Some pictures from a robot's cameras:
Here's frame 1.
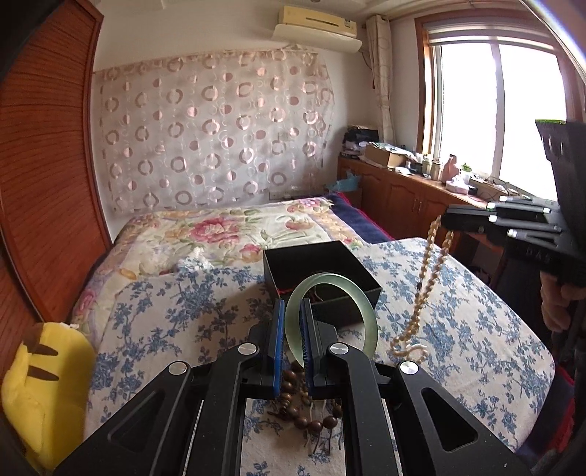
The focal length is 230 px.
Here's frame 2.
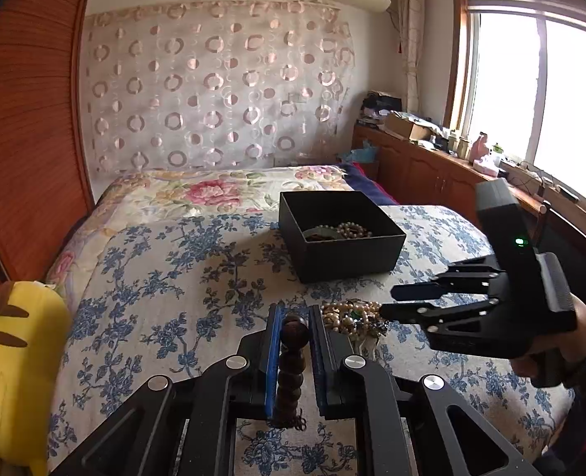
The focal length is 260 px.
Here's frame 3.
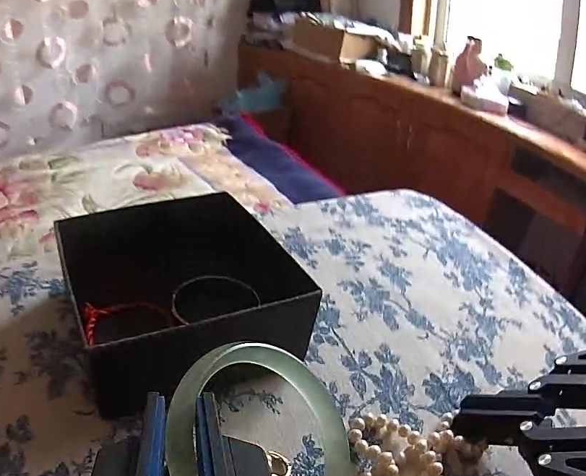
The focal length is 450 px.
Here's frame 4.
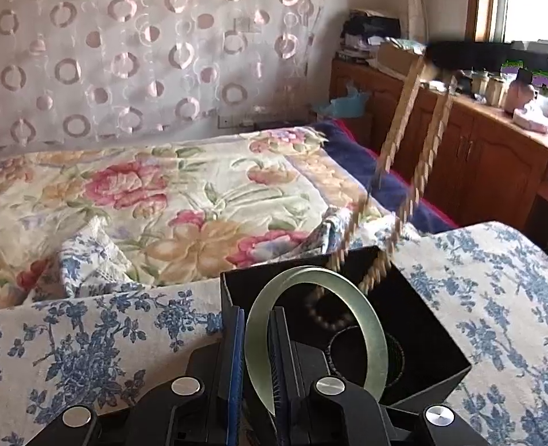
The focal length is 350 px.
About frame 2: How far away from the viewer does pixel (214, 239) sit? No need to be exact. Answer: The camera is 14 inches from pixel (214, 239).
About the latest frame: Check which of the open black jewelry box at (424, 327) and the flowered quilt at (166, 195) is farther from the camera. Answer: Farther: the flowered quilt
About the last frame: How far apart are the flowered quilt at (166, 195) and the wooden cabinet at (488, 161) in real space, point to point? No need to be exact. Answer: roughly 50 inches
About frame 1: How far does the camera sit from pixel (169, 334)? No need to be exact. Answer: I'd say 10 inches.
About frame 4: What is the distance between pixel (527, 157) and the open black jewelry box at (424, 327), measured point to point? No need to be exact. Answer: About 50 inches.
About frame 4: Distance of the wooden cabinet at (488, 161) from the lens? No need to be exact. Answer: It's 50 inches away.
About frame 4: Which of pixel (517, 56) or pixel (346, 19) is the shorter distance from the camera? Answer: It looks like pixel (517, 56) is nearer.
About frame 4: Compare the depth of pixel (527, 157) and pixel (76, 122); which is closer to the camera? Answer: I'd say pixel (527, 157).
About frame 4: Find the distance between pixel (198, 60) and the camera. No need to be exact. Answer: Maybe 72 inches.
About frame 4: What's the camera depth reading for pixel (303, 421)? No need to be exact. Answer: Approximately 3 inches.
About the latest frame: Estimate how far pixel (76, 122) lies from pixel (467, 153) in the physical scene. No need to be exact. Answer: Estimated: 79 inches.
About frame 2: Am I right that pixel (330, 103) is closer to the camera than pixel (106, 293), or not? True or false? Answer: false
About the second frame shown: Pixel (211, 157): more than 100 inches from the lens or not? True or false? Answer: false
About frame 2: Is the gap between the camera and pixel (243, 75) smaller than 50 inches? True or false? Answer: false
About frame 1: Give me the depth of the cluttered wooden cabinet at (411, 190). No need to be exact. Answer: About 58 inches from the camera.
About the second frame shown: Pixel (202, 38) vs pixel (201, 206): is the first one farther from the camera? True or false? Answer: true
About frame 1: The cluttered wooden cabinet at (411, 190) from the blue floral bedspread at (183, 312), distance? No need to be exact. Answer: About 65 inches.
